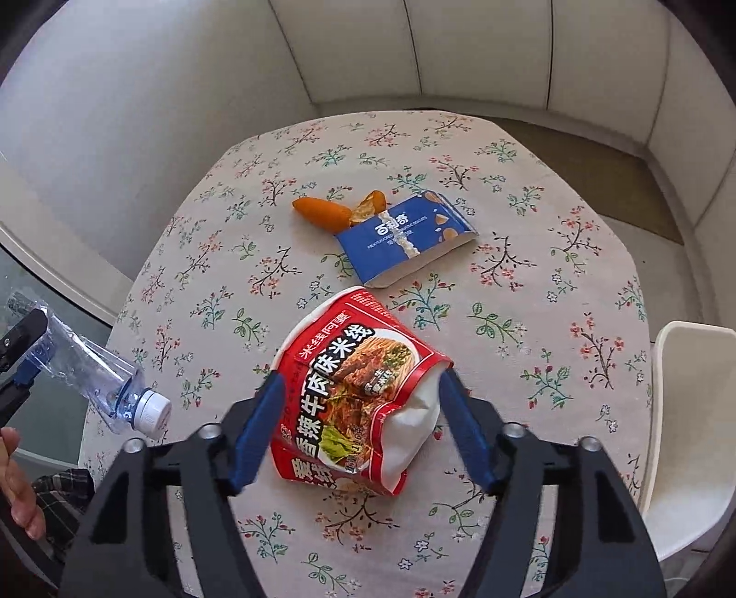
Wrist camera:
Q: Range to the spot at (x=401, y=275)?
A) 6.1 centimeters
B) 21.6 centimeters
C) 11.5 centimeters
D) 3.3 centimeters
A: B) 21.6 centimeters
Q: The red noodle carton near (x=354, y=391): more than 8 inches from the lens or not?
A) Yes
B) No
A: B) No
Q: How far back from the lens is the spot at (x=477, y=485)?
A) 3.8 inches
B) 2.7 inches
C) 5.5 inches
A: C) 5.5 inches
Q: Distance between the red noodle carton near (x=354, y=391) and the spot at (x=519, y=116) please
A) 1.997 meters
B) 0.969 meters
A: B) 0.969 meters
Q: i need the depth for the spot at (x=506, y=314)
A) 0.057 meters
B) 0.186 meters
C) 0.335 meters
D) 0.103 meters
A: B) 0.186 meters
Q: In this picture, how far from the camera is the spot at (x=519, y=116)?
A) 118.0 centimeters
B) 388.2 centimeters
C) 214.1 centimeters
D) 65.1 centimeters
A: D) 65.1 centimeters
